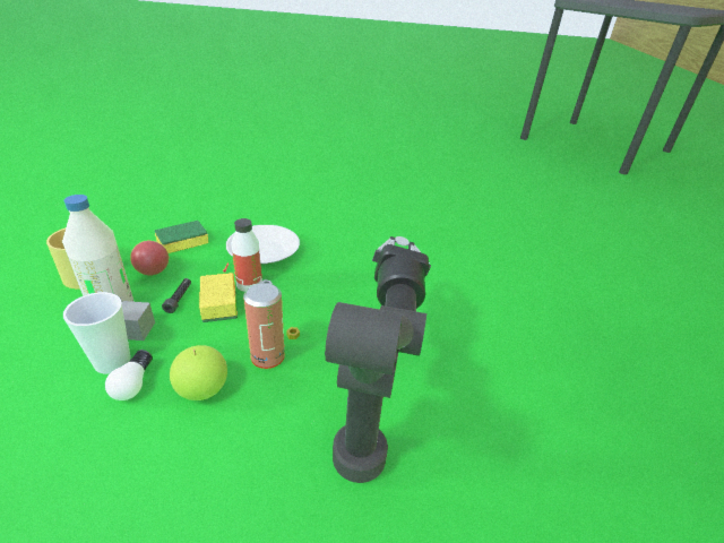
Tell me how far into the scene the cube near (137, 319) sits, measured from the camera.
About 70.7 cm.
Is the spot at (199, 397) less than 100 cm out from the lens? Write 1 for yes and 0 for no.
1
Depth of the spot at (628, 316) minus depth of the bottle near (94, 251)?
About 18.5 cm.
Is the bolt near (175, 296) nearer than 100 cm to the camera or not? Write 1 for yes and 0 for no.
1
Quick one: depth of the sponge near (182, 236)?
About 93.9 cm.
